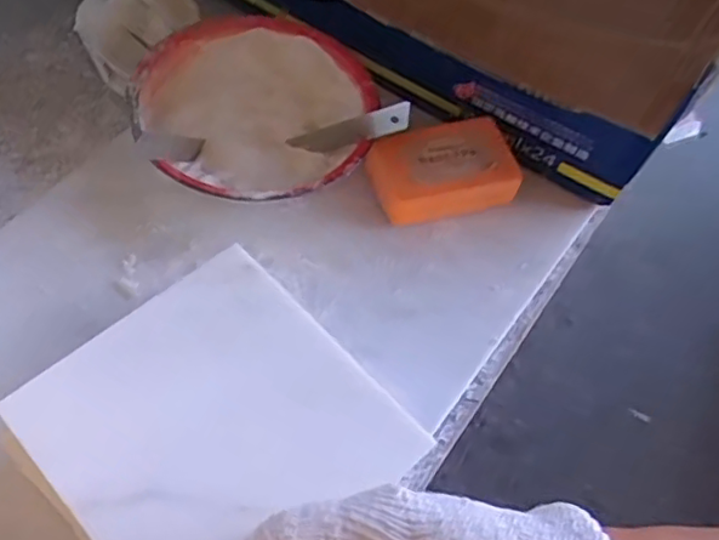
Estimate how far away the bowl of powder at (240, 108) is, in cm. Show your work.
Opposite edges: (132, 103), (381, 103)
Physical span ≈ 17.3 cm
Apparent span = 381 - 132 = 249 px
Focal length ≈ 700 px
Depth = focal length × physical span / apparent span = 700 × 17.3 / 249 = 48.6 cm
